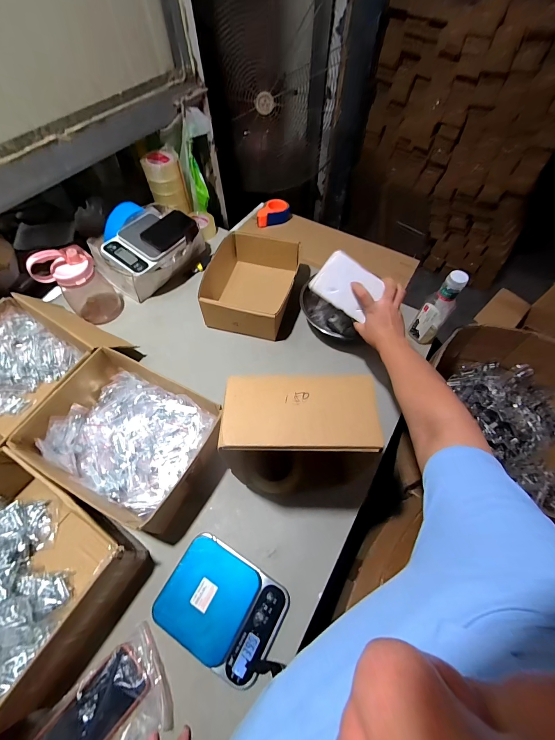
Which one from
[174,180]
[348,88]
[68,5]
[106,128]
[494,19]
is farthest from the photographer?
[348,88]

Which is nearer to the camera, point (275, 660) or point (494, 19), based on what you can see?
point (275, 660)

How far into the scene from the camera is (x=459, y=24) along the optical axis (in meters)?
1.322

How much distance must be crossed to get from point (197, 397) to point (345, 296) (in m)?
0.368

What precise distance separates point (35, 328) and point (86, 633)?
2.192 feet

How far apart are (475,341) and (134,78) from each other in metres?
1.140

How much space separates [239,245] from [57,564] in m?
0.863

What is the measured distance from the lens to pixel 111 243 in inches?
32.42

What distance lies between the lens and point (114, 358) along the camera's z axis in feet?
2.104

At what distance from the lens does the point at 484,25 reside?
128.4 centimetres

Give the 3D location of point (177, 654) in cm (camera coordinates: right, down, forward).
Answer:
(-17.0, 48.1, 49.7)

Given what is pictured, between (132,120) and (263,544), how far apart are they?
1.105 m

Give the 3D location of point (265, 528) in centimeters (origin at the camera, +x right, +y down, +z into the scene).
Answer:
(-2.3, 30.5, 56.7)

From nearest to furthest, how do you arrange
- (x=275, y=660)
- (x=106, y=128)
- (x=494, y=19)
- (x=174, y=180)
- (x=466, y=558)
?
(x=466, y=558)
(x=275, y=660)
(x=106, y=128)
(x=174, y=180)
(x=494, y=19)

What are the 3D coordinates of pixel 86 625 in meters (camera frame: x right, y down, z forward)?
(-0.302, 0.404, 0.465)

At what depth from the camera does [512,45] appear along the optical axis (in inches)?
51.40

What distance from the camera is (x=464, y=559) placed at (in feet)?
0.831

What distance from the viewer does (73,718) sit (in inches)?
17.11

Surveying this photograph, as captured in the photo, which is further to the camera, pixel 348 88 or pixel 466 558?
pixel 348 88

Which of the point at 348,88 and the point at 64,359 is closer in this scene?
the point at 64,359

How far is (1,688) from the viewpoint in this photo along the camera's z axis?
0.399 meters

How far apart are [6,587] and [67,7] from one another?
3.680 feet

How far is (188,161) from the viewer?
979mm
